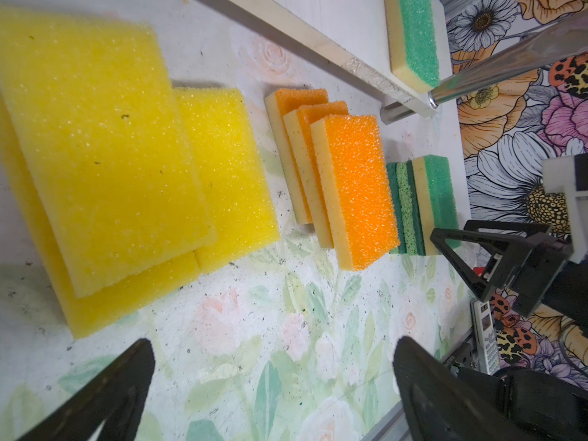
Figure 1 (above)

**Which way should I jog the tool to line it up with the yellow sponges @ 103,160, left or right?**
left

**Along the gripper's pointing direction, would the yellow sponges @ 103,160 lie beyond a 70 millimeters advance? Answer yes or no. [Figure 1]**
no

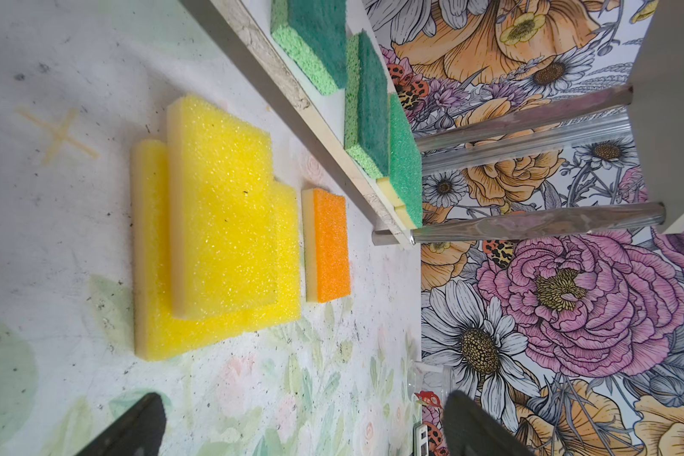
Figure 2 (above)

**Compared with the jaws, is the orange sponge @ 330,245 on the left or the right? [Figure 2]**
right

